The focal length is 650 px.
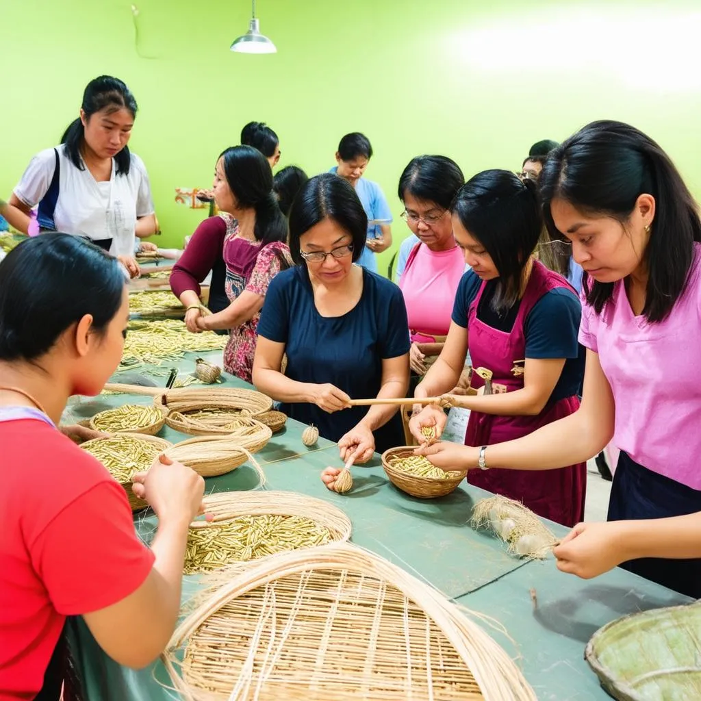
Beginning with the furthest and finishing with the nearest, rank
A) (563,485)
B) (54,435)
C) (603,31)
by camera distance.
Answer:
(603,31) → (563,485) → (54,435)

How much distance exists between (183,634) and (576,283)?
11.1 feet

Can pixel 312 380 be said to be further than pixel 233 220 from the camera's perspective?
No

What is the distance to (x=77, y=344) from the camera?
1146 mm

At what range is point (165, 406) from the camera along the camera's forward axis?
2.47 m

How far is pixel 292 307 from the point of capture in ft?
8.39

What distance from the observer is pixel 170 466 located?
1463 mm

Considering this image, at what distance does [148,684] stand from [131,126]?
10.8ft

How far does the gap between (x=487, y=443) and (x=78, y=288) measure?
5.45 ft

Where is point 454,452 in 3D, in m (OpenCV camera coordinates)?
(0.29, 0.29, 1.82)

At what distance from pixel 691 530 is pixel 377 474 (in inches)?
37.4

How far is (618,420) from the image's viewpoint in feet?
5.23

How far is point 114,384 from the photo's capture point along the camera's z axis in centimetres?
271

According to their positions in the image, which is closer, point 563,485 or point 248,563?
point 248,563

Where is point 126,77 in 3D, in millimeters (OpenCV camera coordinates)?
(-2531, -3087, 7336)

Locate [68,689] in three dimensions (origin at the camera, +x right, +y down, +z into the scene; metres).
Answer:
(-0.64, 0.78, 1.49)

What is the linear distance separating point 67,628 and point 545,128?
19.2 feet

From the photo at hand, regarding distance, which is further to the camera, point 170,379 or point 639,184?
point 170,379

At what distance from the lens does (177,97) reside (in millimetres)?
7672

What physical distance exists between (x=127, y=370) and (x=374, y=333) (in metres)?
1.45

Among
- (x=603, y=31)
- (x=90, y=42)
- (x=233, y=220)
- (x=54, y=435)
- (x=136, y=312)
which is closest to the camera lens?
(x=54, y=435)

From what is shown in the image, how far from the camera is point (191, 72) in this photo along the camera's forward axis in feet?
25.2

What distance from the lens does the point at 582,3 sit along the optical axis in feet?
18.2
